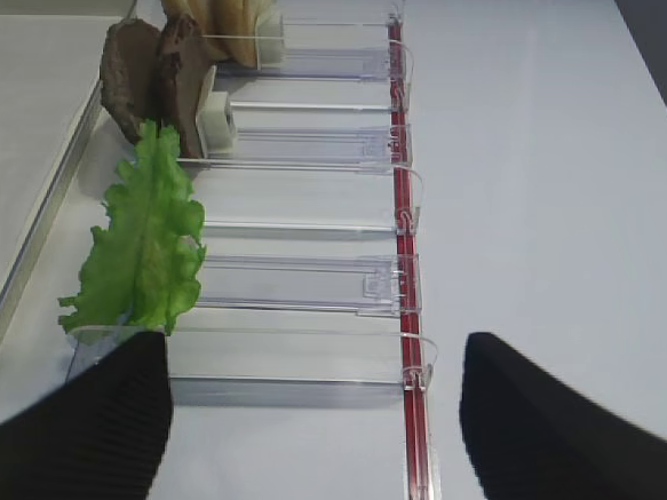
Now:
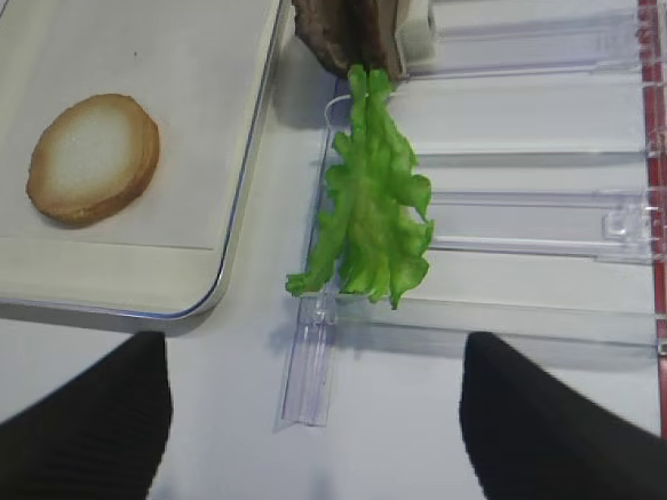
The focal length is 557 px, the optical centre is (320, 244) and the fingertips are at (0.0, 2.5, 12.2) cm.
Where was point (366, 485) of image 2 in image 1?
out of view
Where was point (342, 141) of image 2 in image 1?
[124, 167]
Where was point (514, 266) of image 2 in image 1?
[291, 320]
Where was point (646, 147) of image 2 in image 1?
[396, 226]
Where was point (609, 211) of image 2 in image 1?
[367, 274]
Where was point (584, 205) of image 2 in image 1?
[348, 270]
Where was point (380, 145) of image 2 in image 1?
[164, 184]
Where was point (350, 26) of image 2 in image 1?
[154, 106]
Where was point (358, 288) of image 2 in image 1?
[137, 323]
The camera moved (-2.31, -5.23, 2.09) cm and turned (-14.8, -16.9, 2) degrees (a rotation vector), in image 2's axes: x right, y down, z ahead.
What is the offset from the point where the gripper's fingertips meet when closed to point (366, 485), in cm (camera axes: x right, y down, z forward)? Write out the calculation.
Match in image 1: out of view, so can't triangulate
Depth by eye: about 27.4 cm
Right of the camera = (x - centre x) * depth / focal length = (366 - 320) * 27.4 / 557 = 2.3 cm
Down from the camera = (y - centre y) * depth / focal length = (485 - 244) * 27.4 / 557 = 11.9 cm
From the fingertips = (right, down, depth) - fingertips = (2.3, 11.9, 27.4) - (0.0, 2.5, 12.2) = (2.3, 9.4, 15.2) cm
Between the fingers? no
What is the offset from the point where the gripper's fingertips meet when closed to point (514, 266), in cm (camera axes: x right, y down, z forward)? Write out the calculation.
Match in image 1: (291, 320)
Lens distortion: small
Corrected for the turn = (291, 320) rotated by (14.8, 16.9, -2) degrees = (459, 172)
Shift in y = 172 - 266 = -94 px
Pixels from centre = 172 - 244 = -72 px
Depth = (focal length * move down - pixels from centre * move ahead) / shift = (557 * (-5.23) - (-72) * 2.09) / (-94) = (-2913.11 - (-150.48)) / (-94) = -2762.63 / (-94) = 29.4 cm
Right of the camera = (x - centre x) * depth / focal length = (514 - 320) * 29.4 / 557 = 10.2 cm
Down from the camera = (y - centre y) * depth / focal length = (266 - 244) * 29.4 / 557 = 1.2 cm
From the fingertips = (right, down, depth) - fingertips = (10.2, 1.2, 29.4) - (0.0, 2.5, 12.2) = (10.2, -1.3, 17.2) cm
Between the fingers? no
